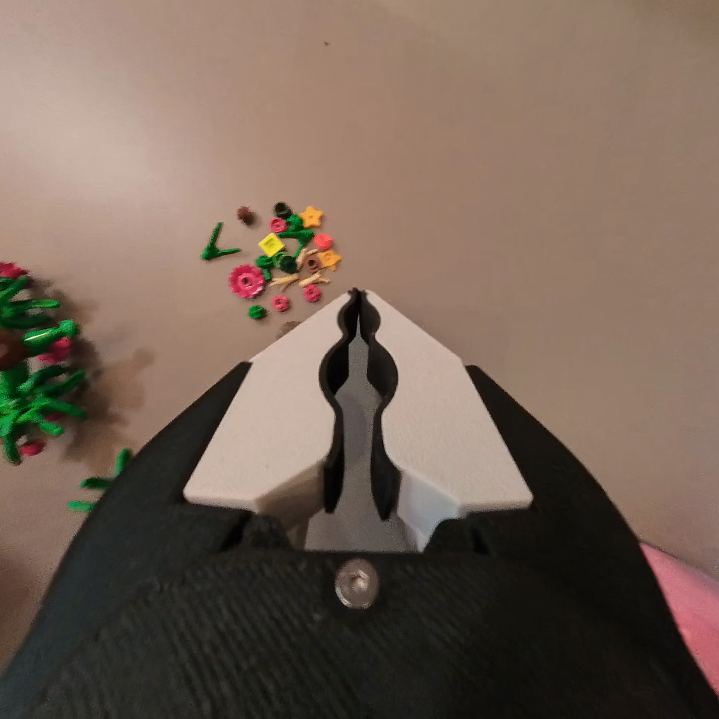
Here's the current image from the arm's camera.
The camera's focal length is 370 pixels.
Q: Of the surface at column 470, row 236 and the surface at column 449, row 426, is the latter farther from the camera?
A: no
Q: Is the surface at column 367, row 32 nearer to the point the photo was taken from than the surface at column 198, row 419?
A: no
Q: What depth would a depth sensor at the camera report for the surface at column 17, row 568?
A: 0.172 metres
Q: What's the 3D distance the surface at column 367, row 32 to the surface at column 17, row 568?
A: 0.288 metres
